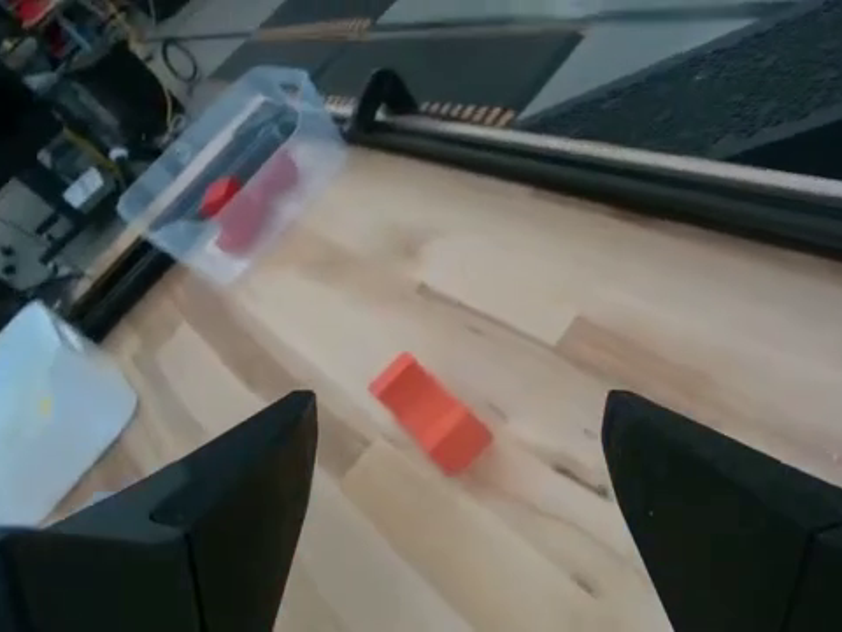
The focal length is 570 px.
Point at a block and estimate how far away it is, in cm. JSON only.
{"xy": [428, 413], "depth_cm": 30.0}
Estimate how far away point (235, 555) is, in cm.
7.0
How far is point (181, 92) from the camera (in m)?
3.89
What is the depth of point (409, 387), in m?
0.31
